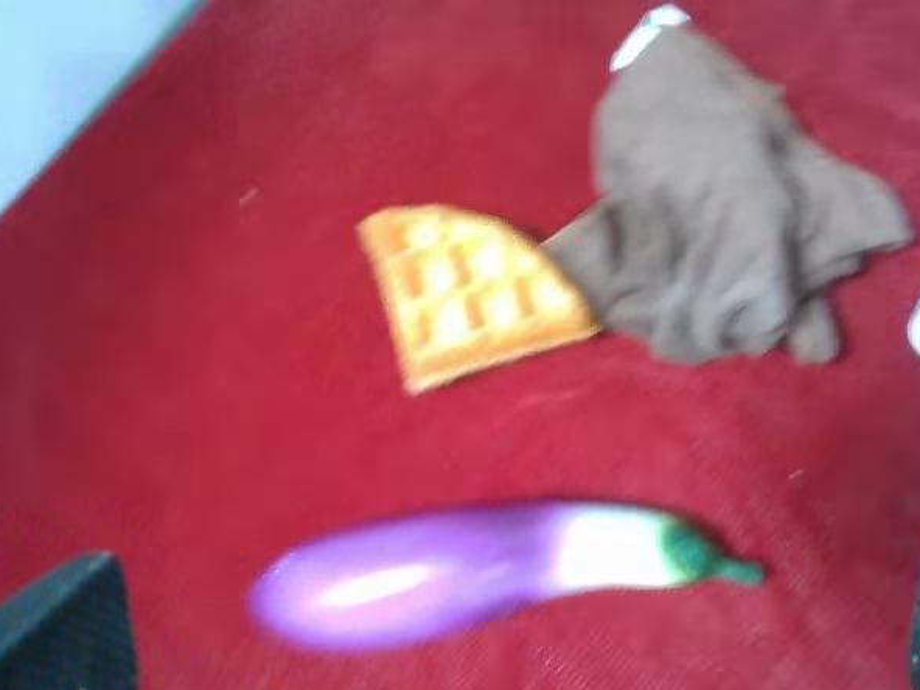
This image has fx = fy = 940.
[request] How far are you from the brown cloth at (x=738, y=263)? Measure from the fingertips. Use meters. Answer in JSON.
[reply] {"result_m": 0.280}
